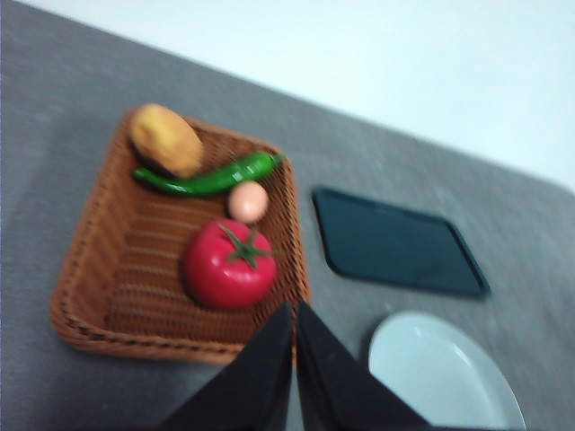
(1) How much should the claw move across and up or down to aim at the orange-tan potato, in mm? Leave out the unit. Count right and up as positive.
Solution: -125, +2
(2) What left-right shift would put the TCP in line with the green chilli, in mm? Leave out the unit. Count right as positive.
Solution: -94
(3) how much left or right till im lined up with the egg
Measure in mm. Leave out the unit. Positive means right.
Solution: -52
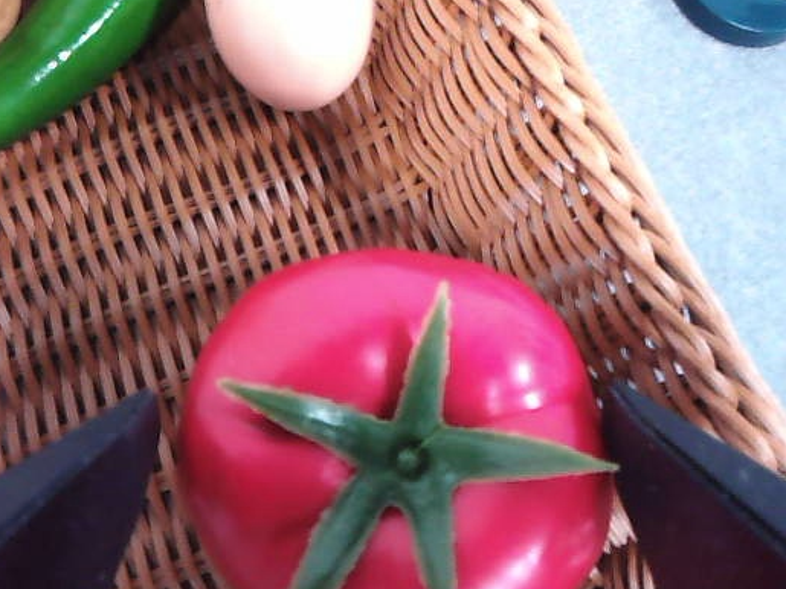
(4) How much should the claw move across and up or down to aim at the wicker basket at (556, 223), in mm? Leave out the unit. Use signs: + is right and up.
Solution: +37, +20
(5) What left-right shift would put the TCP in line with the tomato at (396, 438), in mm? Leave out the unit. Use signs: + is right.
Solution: +1
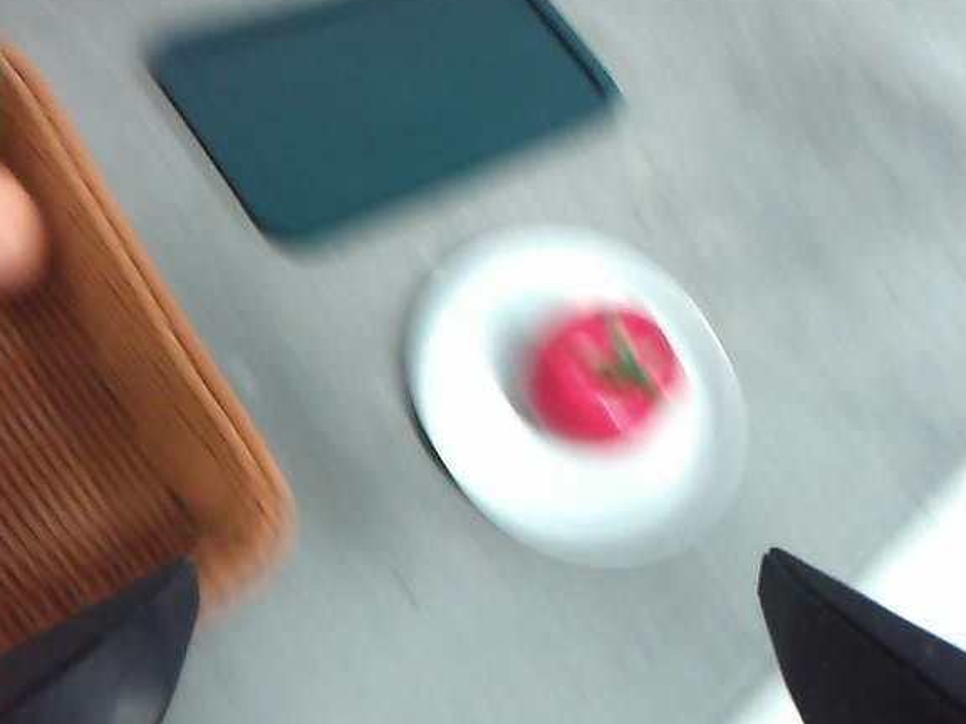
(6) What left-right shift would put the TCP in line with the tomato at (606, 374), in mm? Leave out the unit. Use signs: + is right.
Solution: +60
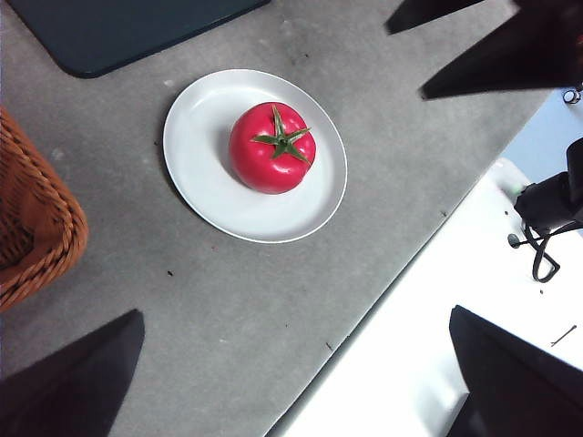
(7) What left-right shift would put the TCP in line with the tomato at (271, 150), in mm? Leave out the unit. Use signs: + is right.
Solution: -24
